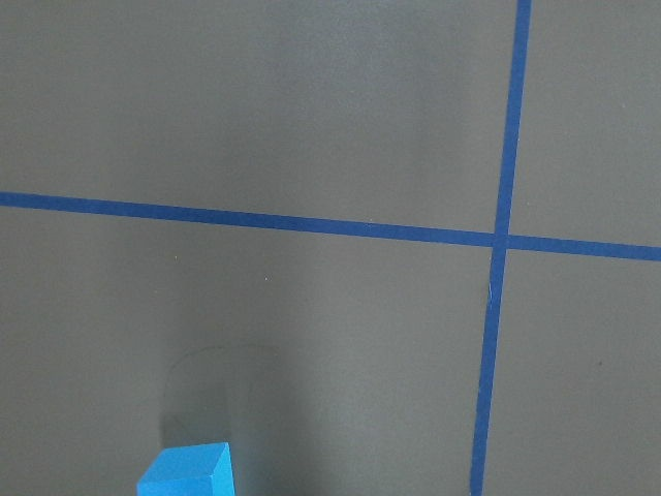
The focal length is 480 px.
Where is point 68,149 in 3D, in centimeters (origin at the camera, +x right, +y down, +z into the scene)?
(-18.7, -6.9, 34.0)

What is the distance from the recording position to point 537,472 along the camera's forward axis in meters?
0.352

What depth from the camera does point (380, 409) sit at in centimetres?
35.0

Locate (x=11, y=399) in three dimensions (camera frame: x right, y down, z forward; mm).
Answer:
(-233, 112, 346)

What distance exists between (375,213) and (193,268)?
0.137 m

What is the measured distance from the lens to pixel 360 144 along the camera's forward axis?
34.2 cm

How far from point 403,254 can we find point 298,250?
0.248 feet

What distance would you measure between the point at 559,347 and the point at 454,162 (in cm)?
15.6

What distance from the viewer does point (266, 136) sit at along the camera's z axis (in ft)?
1.120

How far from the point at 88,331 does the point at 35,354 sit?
0.042 metres

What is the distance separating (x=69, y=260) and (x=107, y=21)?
0.568 ft

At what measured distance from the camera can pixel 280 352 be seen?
34.7 centimetres

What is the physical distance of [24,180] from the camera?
341 millimetres

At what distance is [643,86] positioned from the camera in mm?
342

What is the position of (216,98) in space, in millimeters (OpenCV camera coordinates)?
(-82, -105, 340)

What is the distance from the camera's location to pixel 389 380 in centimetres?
34.9

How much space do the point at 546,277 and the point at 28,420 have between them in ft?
1.289

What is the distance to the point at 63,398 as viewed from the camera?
0.347 m
